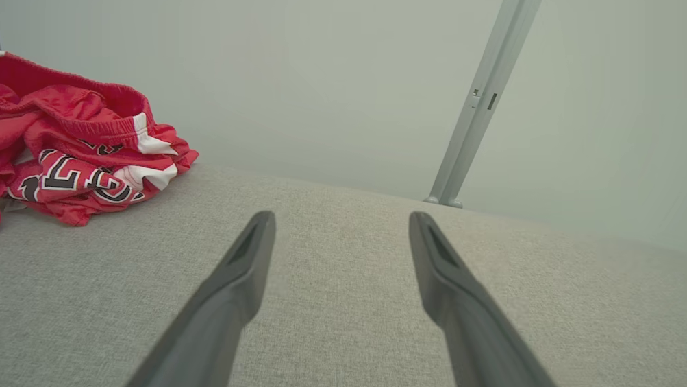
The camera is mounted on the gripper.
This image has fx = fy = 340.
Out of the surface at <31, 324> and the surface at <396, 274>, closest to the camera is the surface at <31, 324>.
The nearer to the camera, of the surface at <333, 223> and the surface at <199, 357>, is the surface at <199, 357>.
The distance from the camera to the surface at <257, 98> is 70cm.
